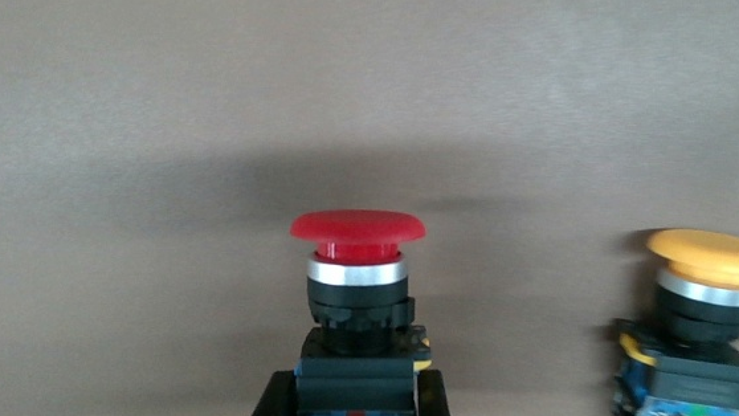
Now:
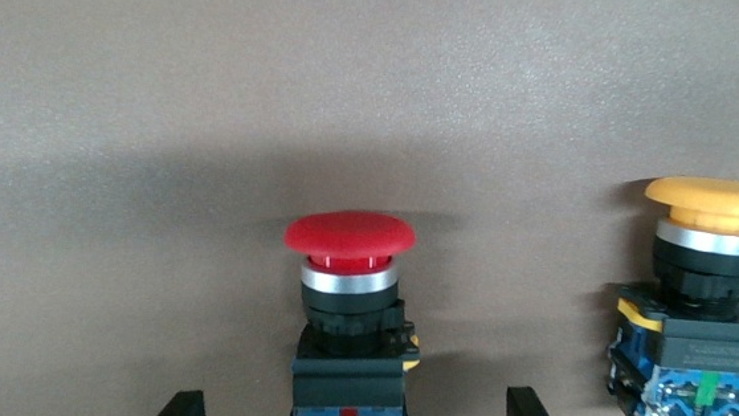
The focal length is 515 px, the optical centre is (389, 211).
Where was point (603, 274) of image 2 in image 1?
[611, 311]
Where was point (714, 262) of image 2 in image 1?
[705, 310]
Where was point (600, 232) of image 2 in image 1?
[610, 273]
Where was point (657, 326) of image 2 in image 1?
[652, 361]
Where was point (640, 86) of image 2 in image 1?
[651, 147]
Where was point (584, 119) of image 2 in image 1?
[599, 174]
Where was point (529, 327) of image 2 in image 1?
[542, 352]
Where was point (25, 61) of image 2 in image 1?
[132, 107]
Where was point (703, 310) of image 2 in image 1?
[694, 351]
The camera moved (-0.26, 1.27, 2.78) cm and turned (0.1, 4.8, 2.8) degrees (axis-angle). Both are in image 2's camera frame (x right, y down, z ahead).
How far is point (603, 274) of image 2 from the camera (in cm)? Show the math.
In image 1: (611, 311)
Lens distortion: small
Without the rotation = (611, 311) rotated by (-0.1, -4.8, -2.8) degrees = (566, 299)
Parallax in x = 566 − 603 = -37 px
Pixels from centre = 566 − 389 = 177 px
Depth = (focal length × move right − pixels from centre × move ahead) ÷ parallax = (515 × (-0.26) − 177 × 2.78) ÷ (-37) = (-133.9 − 492.06) ÷ (-37) = -625.96 ÷ (-37) = 16.9 cm
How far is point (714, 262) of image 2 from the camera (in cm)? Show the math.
In image 1: (705, 310)
Lens distortion: small
Without the rotation = (705, 310) rotated by (-0.1, -4.8, -2.8) degrees = (653, 293)
Parallax in x = 653 − 714 = -61 px
Pixels from centre = 653 − 389 = 264 px
Depth = (focal length × move right − pixels from centre × move ahead) ÷ parallax = (515 × (-0.26) − 264 × 2.78) ÷ (-61) = (-133.9 − 733.92) ÷ (-61) = -867.82 ÷ (-61) = 14.2 cm
